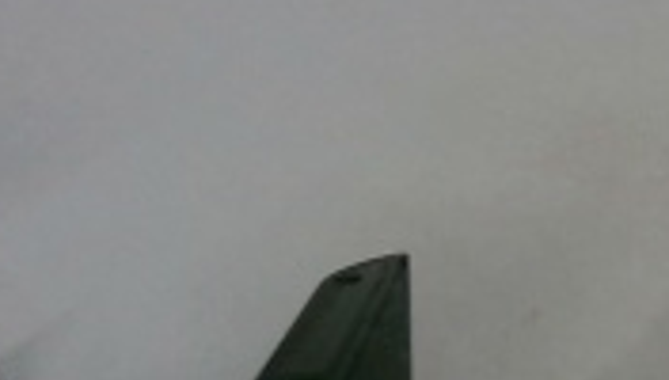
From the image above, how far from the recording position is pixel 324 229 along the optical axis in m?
0.16

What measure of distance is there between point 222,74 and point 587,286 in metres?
0.09

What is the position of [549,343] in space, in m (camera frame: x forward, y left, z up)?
(0.142, -0.038, -0.027)

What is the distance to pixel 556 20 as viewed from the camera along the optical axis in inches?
7.65

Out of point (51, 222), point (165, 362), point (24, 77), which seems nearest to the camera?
point (165, 362)

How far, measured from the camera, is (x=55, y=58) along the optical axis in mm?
197

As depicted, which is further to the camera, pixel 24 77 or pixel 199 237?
pixel 24 77

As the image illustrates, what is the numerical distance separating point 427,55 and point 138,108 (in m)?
0.06

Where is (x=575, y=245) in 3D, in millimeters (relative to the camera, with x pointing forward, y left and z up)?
(155, -46, -10)

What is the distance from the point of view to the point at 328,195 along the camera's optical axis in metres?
0.17

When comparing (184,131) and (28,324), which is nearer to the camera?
(28,324)

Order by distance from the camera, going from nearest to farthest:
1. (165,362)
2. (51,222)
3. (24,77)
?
(165,362) → (51,222) → (24,77)

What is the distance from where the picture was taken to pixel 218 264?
0.16 meters

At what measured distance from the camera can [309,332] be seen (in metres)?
0.09

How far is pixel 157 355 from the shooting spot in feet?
0.49

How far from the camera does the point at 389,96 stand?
0.18 m

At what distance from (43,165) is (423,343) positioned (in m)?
0.08

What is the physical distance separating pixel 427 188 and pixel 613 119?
0.147ft

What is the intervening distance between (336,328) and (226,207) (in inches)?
3.33

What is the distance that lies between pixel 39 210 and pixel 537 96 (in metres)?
0.10

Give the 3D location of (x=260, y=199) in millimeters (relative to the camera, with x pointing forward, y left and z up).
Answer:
(168, 13, -2)

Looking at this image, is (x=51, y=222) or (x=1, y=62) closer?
(x=51, y=222)

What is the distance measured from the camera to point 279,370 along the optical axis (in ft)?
0.26
